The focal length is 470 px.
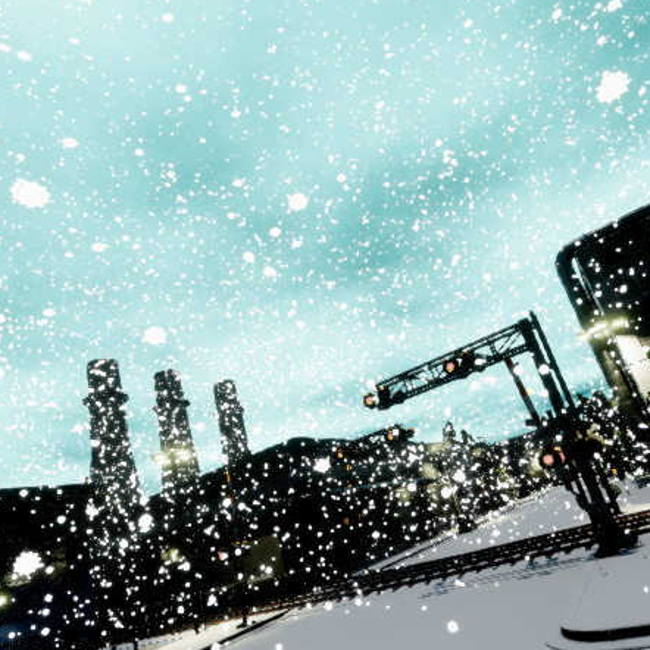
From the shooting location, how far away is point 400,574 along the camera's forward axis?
25.4 m

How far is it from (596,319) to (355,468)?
961 inches

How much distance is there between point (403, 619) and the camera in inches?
586

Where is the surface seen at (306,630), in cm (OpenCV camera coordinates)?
(-72, 1245, 1790)

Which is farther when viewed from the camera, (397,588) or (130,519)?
(130,519)

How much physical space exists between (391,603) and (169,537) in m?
30.6

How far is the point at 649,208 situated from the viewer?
90.2 feet

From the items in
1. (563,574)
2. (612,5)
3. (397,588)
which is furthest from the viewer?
(397,588)

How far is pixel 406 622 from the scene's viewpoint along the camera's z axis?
14342mm

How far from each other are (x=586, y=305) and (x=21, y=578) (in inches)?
1492

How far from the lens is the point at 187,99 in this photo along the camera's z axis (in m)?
9.37

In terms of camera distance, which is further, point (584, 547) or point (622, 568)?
point (584, 547)

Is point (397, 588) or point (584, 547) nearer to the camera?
point (584, 547)

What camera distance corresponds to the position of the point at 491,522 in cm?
5022

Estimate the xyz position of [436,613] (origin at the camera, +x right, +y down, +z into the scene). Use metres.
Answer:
(3.67, 9.59, 14.42)

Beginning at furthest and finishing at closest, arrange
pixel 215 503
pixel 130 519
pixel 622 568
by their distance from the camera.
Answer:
1. pixel 130 519
2. pixel 215 503
3. pixel 622 568

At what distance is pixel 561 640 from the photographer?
8.76m

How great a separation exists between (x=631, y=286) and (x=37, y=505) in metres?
38.9

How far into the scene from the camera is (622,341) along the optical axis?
25.7m

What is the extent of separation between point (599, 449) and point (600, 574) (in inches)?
202

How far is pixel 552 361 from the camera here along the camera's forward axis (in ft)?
58.8

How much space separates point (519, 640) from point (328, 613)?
1301 cm

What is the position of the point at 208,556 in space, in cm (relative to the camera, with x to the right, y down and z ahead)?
(-849, 1716, 3325)
